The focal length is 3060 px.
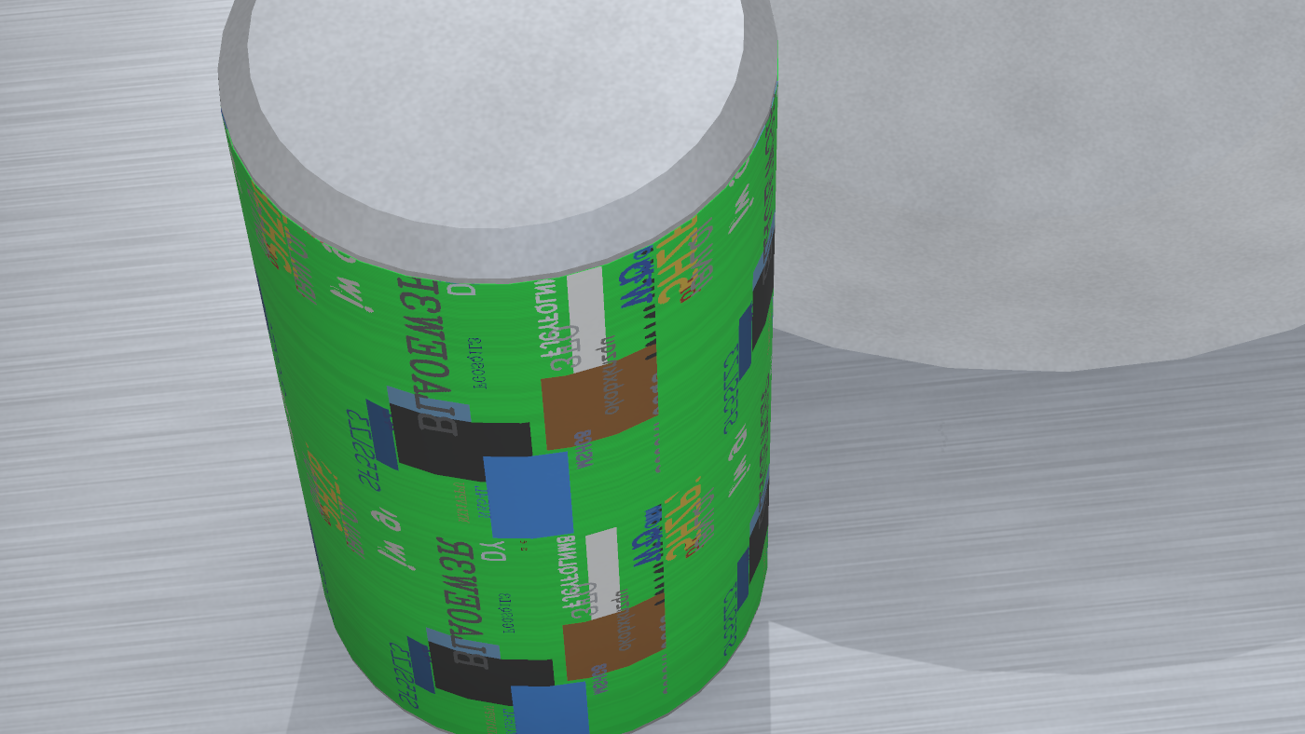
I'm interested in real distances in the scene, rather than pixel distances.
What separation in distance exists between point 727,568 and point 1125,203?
109 mm

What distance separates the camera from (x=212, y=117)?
50.8 cm

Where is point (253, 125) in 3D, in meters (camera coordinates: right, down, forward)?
(-0.046, -0.028, 0.352)

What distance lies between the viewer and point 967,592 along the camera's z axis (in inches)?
17.87

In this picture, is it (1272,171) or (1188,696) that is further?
(1272,171)

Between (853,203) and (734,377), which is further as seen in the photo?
(853,203)

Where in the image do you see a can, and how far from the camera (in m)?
(520, 336), 0.351 m

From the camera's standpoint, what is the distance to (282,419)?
474 mm

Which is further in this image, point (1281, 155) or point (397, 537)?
point (1281, 155)

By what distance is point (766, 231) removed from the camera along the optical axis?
373 mm

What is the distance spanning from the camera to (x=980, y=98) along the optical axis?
1.647 ft

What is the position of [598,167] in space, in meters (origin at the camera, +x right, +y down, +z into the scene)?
(-0.006, -0.023, 0.346)

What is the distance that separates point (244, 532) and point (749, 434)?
97mm

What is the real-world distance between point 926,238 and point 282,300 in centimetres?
14.4

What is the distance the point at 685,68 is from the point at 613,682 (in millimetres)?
105

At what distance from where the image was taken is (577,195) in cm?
34.3

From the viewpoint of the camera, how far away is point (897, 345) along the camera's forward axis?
1.479ft

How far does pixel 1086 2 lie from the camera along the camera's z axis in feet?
1.68
